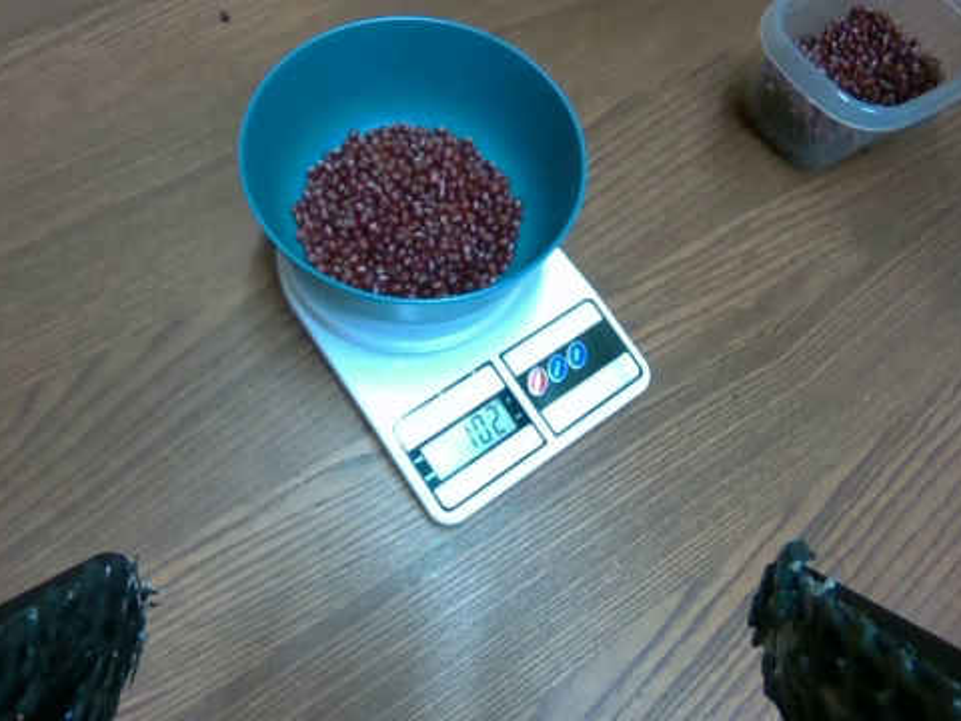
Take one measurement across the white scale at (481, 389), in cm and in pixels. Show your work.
Physical size ≈ 15.0 cm
Edges: (354, 398), (566, 257)
Size in pixels = √((566 - 354)² + (398 - 257)²) = 255 px
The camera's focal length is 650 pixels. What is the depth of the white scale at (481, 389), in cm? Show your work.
Distance = focal length · physical size / size in pixels = 650 · 15.0 / 255 = 38.2 cm
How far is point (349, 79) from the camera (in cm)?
35.3
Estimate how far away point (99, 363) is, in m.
0.362
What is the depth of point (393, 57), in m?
0.352
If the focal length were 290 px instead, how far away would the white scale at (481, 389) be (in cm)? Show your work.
Distance = focal length · physical size / size in pixels = 290 · 15.0 / 255 = 17.1 cm
